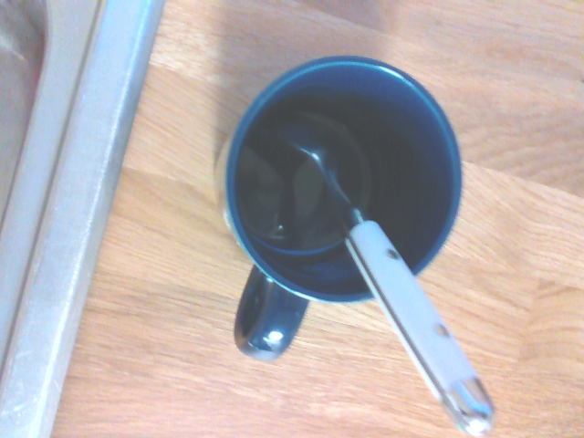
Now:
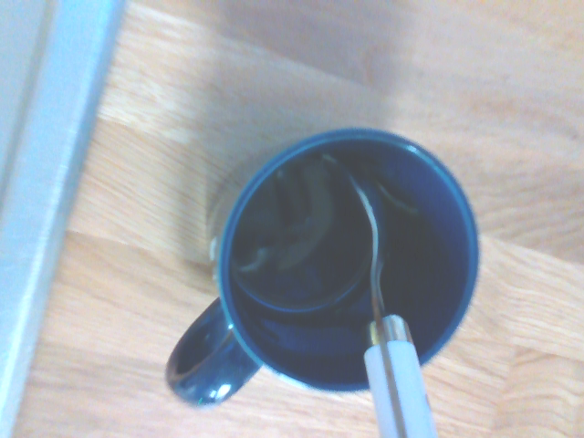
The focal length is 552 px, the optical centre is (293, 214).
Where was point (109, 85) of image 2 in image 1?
[159, 35]
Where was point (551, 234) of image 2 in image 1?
[566, 172]
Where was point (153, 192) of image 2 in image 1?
[198, 132]
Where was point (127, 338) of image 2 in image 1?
[177, 267]
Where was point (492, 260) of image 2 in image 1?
[512, 197]
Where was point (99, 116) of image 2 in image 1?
[151, 63]
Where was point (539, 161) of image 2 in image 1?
[552, 103]
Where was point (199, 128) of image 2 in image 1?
[238, 73]
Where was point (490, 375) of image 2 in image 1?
[515, 308]
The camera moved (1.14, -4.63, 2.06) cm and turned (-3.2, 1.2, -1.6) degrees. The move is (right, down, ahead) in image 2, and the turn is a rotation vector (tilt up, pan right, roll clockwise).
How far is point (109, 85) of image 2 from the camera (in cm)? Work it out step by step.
Same point in image 1: (159, 35)
Lens distortion: small
Without the rotation = (159, 35) rotated by (3.2, -1.2, 1.6) degrees = (149, -5)
Parallax in y = -5 - 85 = -90 px
Pixels from centre = -5 - 214 = -219 px
Depth = (focal length * move down - pixels from centre * move ahead) / parallax = (552 * (-4.63) - (-219) * 2.06) / (-90) = (-2555.76 - (-451.14)) / (-90) = -2104.62 / (-90) = 23.4 cm
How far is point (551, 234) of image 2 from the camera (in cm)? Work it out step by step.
Same point in image 1: (566, 172)
Lens distortion: small
Without the rotation = (566, 172) rotated by (3.2, -1.2, 1.6) degrees = (555, 149)
Parallax in y = 149 - 234 = -85 px
Pixels from centre = 149 - 214 = -65 px
Depth = (focal length * move down - pixels from centre * move ahead) / parallax = (552 * (-4.63) - (-65) * 2.06) / (-85) = (-2555.76 - (-133.9)) / (-85) = -2421.86 / (-85) = 28.5 cm
